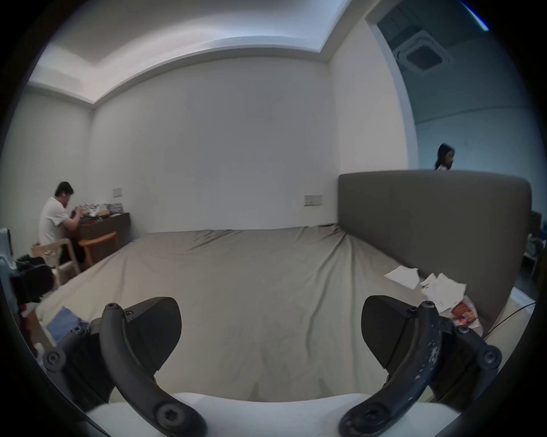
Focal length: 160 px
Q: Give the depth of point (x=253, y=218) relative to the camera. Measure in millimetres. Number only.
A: 1481
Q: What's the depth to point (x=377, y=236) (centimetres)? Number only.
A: 89.2
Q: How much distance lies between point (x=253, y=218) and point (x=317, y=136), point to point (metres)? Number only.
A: 0.989
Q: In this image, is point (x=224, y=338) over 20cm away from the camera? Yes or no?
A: Yes.
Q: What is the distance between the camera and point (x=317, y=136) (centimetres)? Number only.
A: 136.8
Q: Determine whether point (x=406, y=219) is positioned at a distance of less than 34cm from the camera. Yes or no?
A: No.
